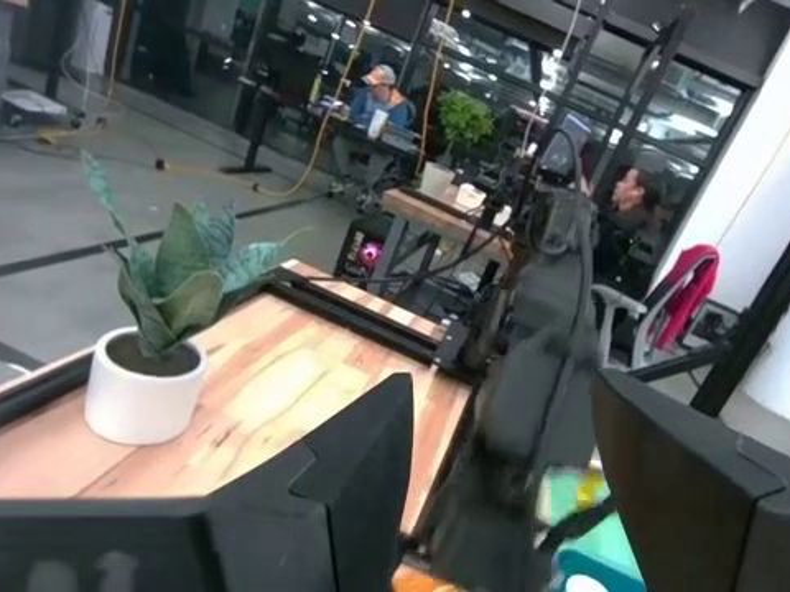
The side offset from the fingertips to the potted plant seen at (185,285) works out to 22.5 cm left.
The approach depth from the fingertips to the potted plant seen at (185,285) is about 30.7 cm.
